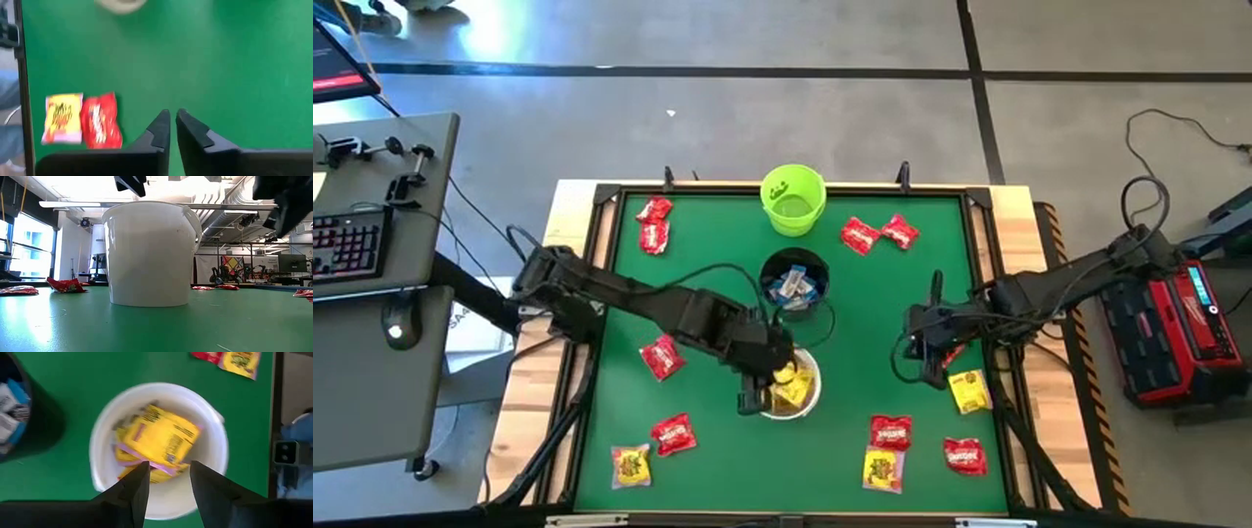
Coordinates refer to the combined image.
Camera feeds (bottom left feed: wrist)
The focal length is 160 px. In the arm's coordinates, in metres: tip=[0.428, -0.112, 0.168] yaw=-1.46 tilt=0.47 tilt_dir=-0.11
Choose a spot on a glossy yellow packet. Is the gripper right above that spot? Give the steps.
Glossy yellow packet: at (159, 437)
Spot straight below the gripper: (158, 464)
Offset right in the picture ≈ 0.001 m
Offset up in the picture ≈ 0.032 m
Picture right, in the arm's axes = (cos(yaw), sin(yaw)) = (cos(-1.46), sin(-1.46)) = (0.111, -0.994)
Picture up, in the arm's axes = (-sin(yaw), cos(yaw)) = (0.994, 0.111)
Move = offset right × picture right + offset up × picture up = 0.001 × (0.111, -0.994) + 0.032 × (0.994, 0.111) = (0.032, 0.003) m
New position = tip + move = (0.428, -0.112) + (0.032, 0.003) = (0.460, -0.109) m
Distance to move = √(0.032² + 0.003²) = 0.032 m
Lined up (within 0.02 m)? 0.032 ≥ 0.02, so no
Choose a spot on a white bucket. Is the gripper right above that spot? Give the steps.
White bucket: at (215, 445)
Spot straight below the gripper: (158, 464)
Offset right in the picture ≈ 0.067 m
Offset up in the picture ≈ 0.023 m
Picture right, in the arm's axes = (cos(yaw), sin(yaw)) = (cos(-1.46), sin(-1.46)) = (0.111, -0.994)
Picture up, in the arm's axes = (-sin(yaw), cos(yaw)) = (0.994, 0.111)
Move = offset right × picture right + offset up × picture up = 0.067 × (0.111, -0.994) + 0.023 × (0.994, 0.111) = (0.030, -0.064) m
New position = tip + move = (0.428, -0.112) + (0.030, -0.064) = (0.458, -0.176) m
Distance to move = √(0.030² + (-0.064)²) = 0.071 m
Lined up (within 0.02 m)? 0.071 ≥ 0.02, so no
